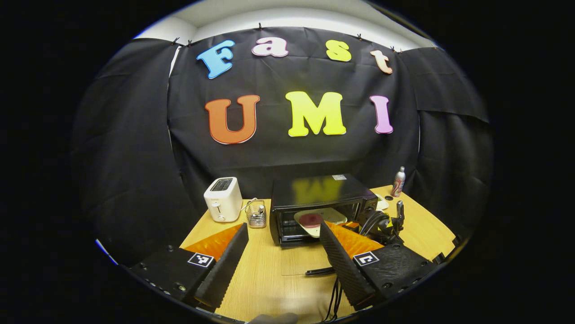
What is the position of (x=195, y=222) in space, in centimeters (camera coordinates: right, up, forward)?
(-61.4, -44.4, 75.4)

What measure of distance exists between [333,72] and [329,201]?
839 mm

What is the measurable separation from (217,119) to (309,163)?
58.2 centimetres

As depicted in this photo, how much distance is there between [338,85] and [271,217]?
0.862 meters

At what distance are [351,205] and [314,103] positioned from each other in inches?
24.44

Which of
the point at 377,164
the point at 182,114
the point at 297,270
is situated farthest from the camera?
the point at 377,164

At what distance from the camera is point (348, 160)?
0.793 m

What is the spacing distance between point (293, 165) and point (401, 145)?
2.645 feet

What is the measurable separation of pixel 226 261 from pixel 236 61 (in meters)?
0.970

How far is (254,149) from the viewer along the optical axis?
0.749m

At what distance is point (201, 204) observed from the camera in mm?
792

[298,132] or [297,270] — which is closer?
[297,270]

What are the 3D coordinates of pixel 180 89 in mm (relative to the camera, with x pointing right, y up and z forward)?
(-648, 523, 578)

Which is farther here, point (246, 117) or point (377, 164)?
point (377, 164)

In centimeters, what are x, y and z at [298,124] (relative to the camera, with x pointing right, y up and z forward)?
(6.5, 24.9, 74.5)

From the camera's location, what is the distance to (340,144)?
77.6 centimetres

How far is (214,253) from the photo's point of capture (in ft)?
0.258

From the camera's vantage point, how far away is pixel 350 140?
772 mm

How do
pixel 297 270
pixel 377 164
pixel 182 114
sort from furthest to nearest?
pixel 377 164
pixel 182 114
pixel 297 270

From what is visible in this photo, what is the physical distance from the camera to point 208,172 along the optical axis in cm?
74.3

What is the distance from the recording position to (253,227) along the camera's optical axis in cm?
51.6

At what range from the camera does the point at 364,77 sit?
67.1cm

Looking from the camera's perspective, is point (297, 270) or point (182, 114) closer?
point (297, 270)
